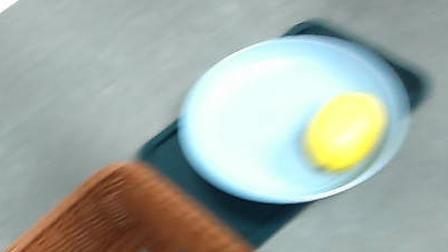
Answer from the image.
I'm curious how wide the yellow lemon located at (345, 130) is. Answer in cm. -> Roughly 7.8 centimeters
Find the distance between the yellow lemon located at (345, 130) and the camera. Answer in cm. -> Roughly 43.8 centimeters
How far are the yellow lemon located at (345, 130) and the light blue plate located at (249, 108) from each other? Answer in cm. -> Roughly 11.9 centimeters
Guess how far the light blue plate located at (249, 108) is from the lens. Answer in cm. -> Roughly 53.2 centimeters
